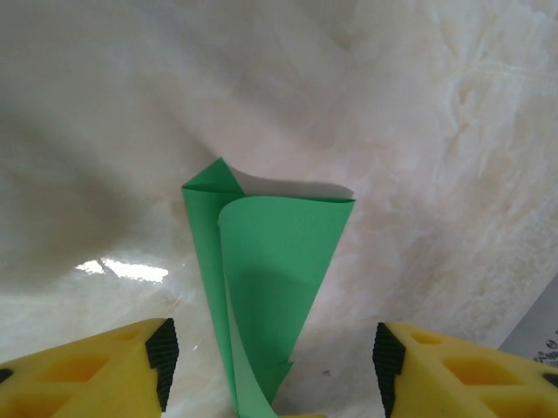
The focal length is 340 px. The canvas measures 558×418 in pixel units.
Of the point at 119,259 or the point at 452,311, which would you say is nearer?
the point at 119,259

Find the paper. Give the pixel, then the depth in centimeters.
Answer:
(270, 270), 14.2 centimeters

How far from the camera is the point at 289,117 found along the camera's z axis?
11.6 centimetres

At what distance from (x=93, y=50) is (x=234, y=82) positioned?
0.120 ft

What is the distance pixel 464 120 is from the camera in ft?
0.580

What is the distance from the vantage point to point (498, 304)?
1.351ft

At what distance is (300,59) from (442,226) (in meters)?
0.163

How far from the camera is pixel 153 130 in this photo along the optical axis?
93 mm

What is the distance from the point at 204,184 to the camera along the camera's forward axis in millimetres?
109

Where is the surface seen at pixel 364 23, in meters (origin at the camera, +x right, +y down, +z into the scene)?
(0.031, -0.063, 0.114)

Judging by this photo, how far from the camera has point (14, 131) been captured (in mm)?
76

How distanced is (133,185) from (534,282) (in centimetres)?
55.8

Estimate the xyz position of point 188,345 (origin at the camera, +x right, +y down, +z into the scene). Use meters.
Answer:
(-0.035, 0.055, 0.141)

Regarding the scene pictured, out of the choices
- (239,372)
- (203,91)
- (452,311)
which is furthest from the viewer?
(452,311)

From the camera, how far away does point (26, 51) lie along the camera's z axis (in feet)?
0.233

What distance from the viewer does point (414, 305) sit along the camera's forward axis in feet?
0.852

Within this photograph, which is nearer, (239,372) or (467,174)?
(239,372)
